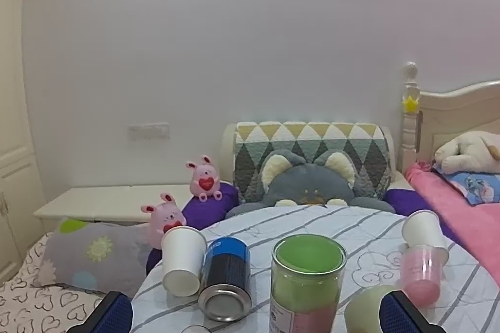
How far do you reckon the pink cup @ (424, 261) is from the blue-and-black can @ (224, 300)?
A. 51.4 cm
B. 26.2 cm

B

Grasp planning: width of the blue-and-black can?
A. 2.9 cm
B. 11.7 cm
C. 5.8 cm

C

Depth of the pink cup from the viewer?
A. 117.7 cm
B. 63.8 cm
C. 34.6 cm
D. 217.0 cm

C

